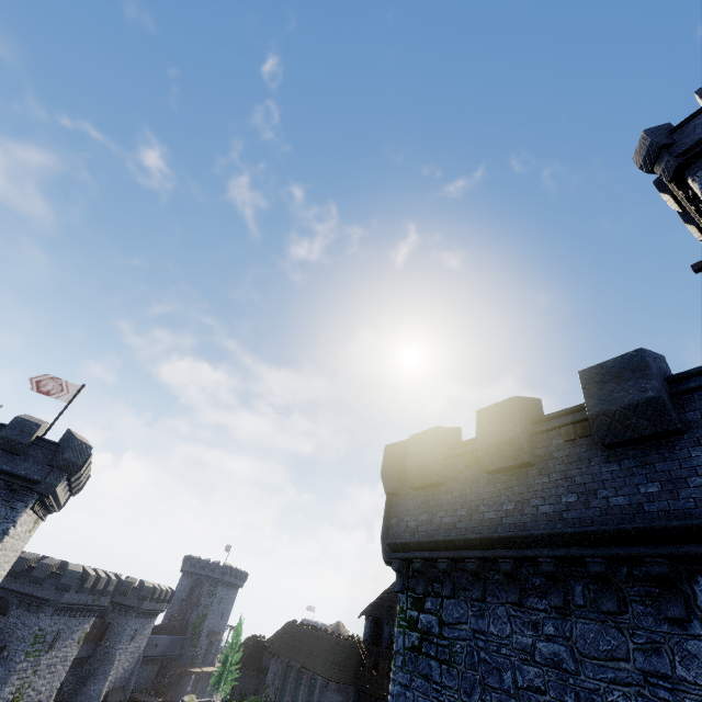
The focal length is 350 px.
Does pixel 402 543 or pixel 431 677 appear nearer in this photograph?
pixel 431 677

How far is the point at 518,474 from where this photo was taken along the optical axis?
29.1 ft

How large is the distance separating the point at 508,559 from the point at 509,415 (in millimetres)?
3409

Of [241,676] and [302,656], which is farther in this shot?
[241,676]

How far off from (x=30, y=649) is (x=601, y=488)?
50909 millimetres

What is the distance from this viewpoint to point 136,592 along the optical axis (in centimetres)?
5144

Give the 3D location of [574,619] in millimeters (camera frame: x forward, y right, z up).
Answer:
(6895, 4384, -5268)

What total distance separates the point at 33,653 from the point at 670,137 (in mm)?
61892

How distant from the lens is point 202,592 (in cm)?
7475

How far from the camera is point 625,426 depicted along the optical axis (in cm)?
702

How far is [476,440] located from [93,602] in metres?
52.1

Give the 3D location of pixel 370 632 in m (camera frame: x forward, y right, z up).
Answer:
(44.78, 2.45, -35.89)

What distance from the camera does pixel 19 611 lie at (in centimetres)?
3438

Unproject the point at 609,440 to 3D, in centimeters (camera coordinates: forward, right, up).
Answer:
(721, 531, -184)

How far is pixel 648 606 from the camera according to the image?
612 centimetres

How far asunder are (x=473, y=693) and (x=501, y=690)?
2.55 ft

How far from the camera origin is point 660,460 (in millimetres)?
6582

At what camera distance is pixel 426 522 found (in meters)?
10.6

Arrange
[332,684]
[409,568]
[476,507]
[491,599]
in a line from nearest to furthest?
[491,599] → [476,507] → [409,568] → [332,684]

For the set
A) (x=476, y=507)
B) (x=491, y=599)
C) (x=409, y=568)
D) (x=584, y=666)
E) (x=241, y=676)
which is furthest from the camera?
(x=241, y=676)

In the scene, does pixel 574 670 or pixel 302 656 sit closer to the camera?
pixel 574 670

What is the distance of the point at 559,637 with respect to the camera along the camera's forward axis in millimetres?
6938

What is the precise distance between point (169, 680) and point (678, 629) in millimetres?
91618
